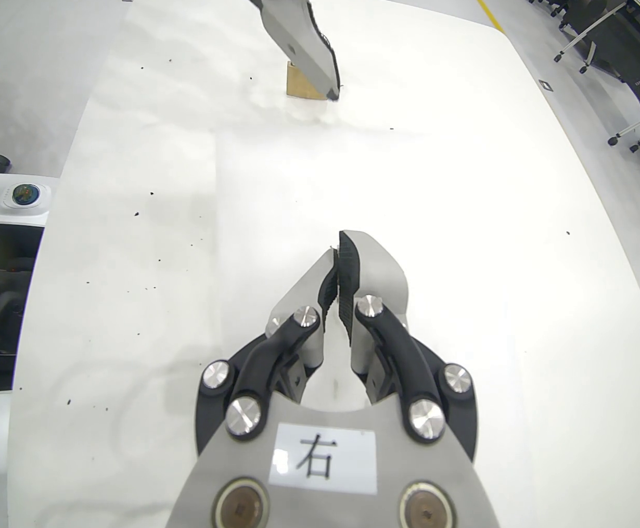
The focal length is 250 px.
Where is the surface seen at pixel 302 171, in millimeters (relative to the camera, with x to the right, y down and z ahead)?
(-13, -87, 226)

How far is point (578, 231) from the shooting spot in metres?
0.259

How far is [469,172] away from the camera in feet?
0.845

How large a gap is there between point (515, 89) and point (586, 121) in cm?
254.6

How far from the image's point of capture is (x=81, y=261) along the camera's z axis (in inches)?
6.97

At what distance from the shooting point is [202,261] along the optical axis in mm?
189

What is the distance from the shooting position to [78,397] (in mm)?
153

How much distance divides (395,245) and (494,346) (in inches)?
4.58

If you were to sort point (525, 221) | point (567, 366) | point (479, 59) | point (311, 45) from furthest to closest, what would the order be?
point (479, 59) > point (525, 221) > point (567, 366) > point (311, 45)

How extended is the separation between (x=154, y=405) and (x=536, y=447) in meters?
0.278

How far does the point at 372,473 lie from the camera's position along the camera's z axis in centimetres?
5.1

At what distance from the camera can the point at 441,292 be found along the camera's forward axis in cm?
20.7

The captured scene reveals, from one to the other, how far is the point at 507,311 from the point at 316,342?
212 mm

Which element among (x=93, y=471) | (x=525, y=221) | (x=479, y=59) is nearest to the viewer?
(x=93, y=471)

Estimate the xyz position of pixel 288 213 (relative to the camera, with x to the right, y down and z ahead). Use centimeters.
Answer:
(-2.4, -4.4, 21.0)

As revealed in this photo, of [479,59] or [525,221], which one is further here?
[479,59]

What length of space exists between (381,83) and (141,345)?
358mm

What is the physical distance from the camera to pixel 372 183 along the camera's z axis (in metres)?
0.233

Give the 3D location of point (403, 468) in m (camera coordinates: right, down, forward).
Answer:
(0.017, 0.042, 0.051)

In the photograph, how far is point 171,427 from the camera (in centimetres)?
15.5

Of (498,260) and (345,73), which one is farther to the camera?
(345,73)

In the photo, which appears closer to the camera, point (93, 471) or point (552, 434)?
point (93, 471)

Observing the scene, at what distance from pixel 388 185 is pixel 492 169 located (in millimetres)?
137
